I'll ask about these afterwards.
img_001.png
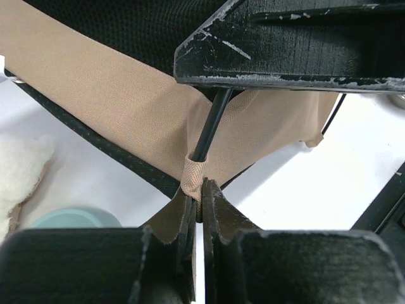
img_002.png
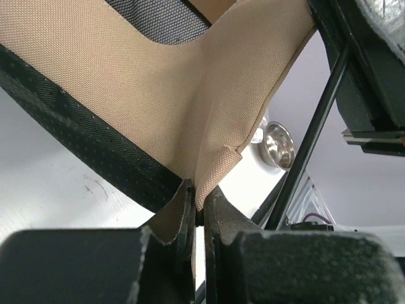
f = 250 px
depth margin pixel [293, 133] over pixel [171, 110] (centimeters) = 57.3
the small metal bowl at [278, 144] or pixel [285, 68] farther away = small metal bowl at [278, 144]
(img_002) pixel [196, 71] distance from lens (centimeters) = 17.6
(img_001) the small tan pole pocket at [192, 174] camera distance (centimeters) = 11.8
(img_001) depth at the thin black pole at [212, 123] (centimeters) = 11.3
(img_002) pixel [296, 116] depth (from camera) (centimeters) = 71.7
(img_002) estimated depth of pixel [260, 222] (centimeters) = 56.5
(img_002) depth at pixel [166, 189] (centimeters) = 16.1
